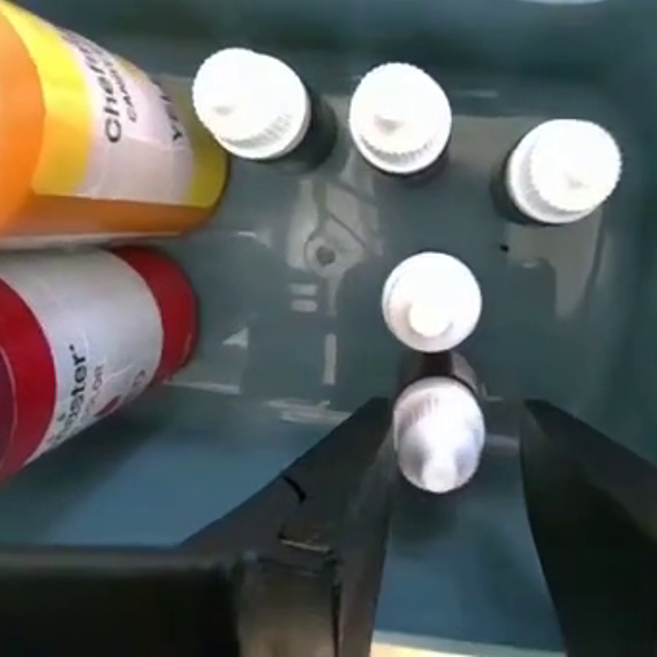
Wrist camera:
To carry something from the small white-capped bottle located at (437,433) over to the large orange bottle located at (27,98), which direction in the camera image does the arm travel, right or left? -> Left
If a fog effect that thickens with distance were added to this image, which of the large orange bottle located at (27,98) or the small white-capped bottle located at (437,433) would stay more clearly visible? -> The large orange bottle
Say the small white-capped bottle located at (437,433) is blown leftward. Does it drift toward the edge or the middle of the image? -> The middle
